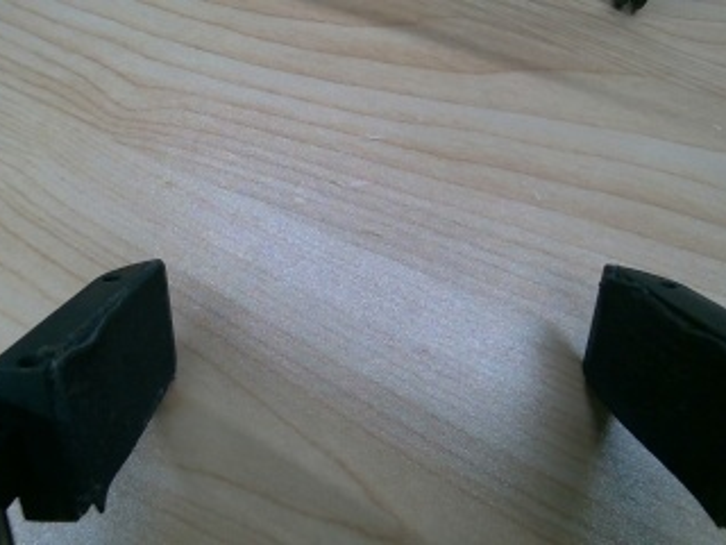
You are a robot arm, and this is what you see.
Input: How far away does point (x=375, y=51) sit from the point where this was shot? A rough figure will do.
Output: About 14 centimetres
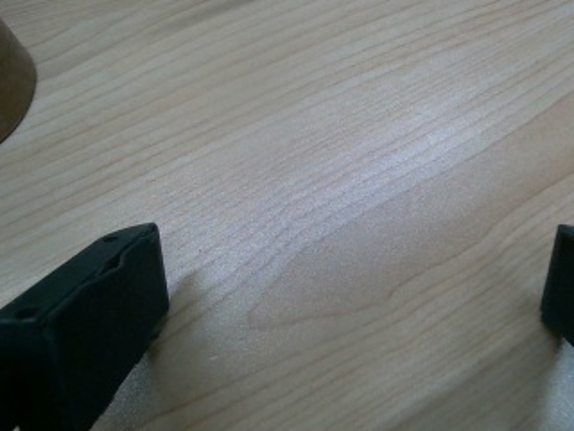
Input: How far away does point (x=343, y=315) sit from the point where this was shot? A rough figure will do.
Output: About 10 centimetres
